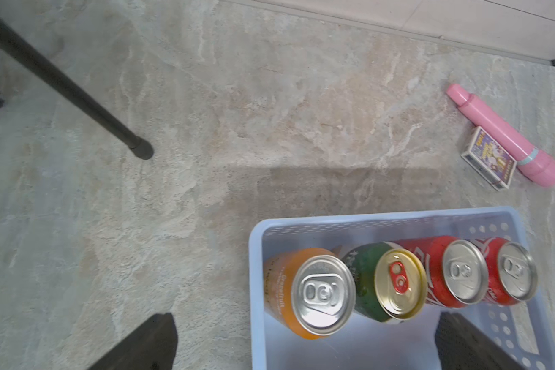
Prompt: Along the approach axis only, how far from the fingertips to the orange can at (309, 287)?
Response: Roughly 88 mm ahead of the tips.

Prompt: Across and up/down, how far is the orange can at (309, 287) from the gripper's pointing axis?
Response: The gripper should go 1 mm to the right and 87 mm down.

